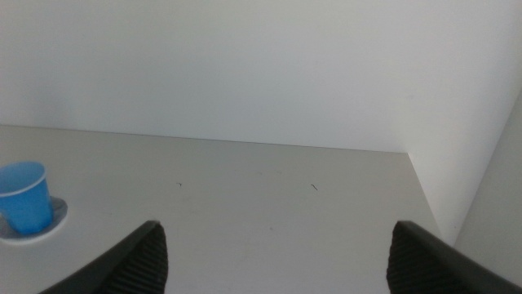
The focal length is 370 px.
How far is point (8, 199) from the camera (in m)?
0.425
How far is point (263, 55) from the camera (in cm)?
60.6
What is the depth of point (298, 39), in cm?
58.6
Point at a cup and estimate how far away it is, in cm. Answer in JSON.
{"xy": [24, 196], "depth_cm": 43.4}
